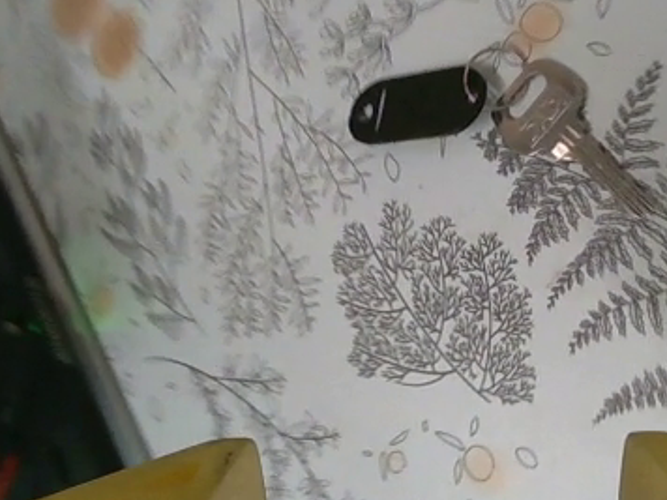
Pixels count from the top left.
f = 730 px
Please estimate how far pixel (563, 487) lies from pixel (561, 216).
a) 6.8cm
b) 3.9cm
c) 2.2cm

a)

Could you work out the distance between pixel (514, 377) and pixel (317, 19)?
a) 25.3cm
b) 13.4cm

b)

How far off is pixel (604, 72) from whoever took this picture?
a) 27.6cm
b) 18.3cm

b)

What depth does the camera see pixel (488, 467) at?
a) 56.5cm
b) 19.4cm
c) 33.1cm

b)

